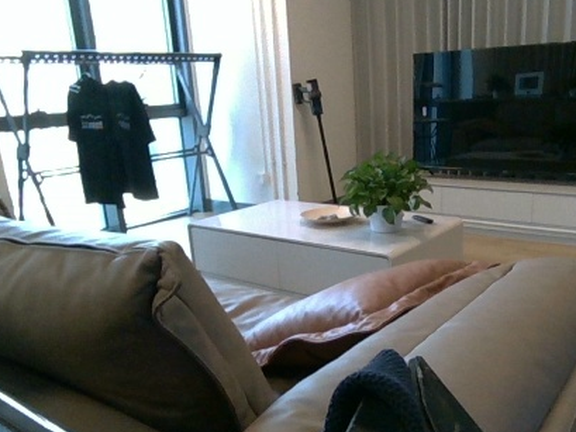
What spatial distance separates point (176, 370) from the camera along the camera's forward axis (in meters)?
0.613

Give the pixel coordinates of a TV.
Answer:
[524, 107]

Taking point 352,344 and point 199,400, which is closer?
point 199,400

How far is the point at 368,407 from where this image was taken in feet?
0.257

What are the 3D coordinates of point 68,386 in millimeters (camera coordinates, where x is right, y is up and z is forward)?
(-260, -203, 676)

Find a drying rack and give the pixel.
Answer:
[102,58]

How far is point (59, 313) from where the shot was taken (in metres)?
0.625

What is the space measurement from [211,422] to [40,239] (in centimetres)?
31.5

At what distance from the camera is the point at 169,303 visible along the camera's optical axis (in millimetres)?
587

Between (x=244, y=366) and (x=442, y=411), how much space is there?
0.634 m

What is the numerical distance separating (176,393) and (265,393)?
131 mm

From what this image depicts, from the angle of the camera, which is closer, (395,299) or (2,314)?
(2,314)

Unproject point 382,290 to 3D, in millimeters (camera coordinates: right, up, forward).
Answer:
(174, -137, 1017)

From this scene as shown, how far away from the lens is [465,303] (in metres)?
0.898

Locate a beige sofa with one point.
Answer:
(75,318)

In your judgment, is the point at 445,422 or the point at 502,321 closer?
the point at 445,422

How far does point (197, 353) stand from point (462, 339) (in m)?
0.337

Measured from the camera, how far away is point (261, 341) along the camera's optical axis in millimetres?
1099

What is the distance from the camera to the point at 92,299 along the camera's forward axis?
0.605 m

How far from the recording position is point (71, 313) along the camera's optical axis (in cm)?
61.6

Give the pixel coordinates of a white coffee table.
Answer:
[300,239]
